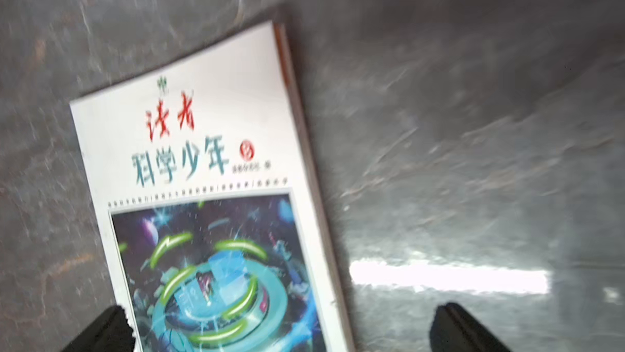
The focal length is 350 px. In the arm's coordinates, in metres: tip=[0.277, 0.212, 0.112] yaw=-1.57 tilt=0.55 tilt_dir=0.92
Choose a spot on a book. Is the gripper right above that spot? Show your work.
Book: pixel (193, 139)
Where the gripper would land: (367, 199)
Error right in the image ≈ -0.117 m
Error up in the image ≈ 0.023 m
Image right, in the arm's axes = (cos(yaw), sin(yaw)) = (cos(-1.57), sin(-1.57)) = (0.001, -1.000)
Image up, in the arm's axes = (-sin(yaw), cos(yaw)) = (1.000, 0.001)
Move = error right · image right + error up · image up = -0.117 · (0.001, -1.000) + 0.023 · (1.000, 0.001) = (0.023, 0.117) m
Goal = tip + move = (0.277, 0.212) + (0.023, 0.117) = (0.300, 0.329) m
Distance to move = √(0.023² + 0.117²) = 0.119 m
Lined up (within 0.02 m)? 0.119 ≥ 0.02, so no
